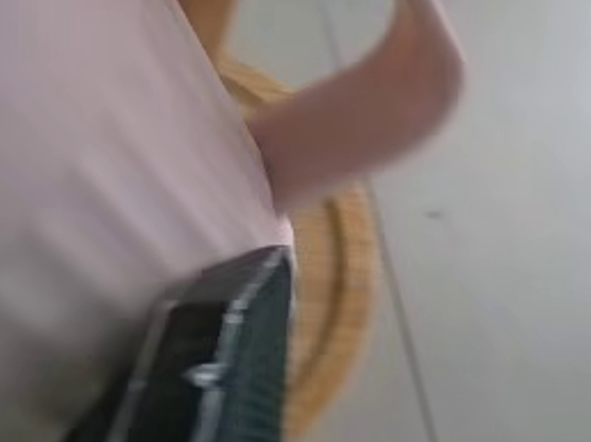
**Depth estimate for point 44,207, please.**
The distance between the lens and point 44,207 is 7.9 centimetres.

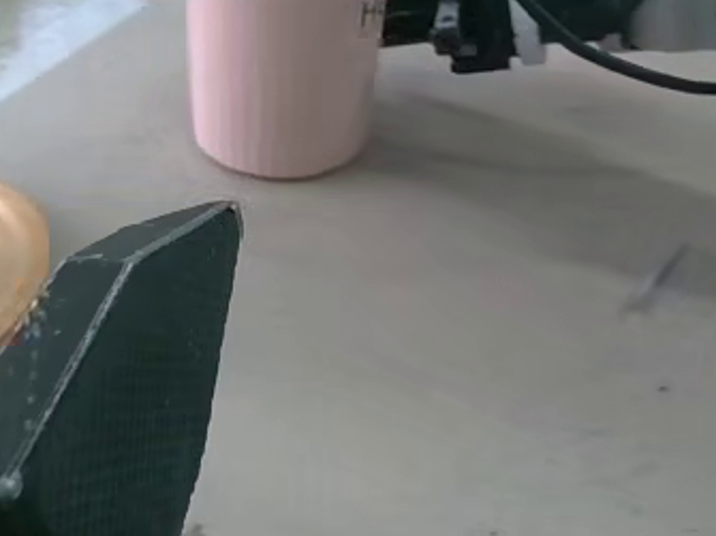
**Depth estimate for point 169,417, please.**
The distance between the lens and point 169,417 is 8.2 centimetres.

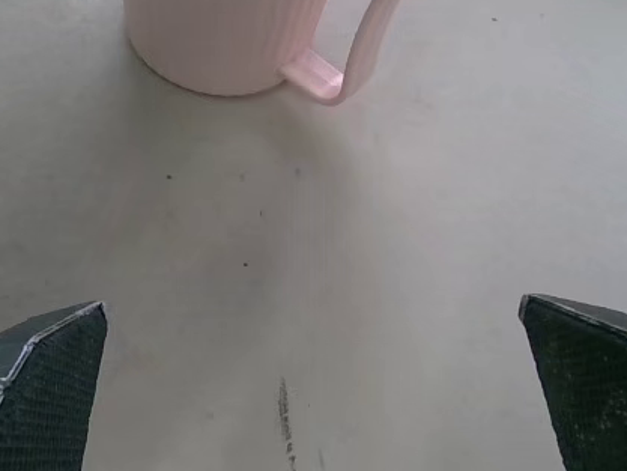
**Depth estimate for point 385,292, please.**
The distance between the lens and point 385,292 is 19.1 centimetres.

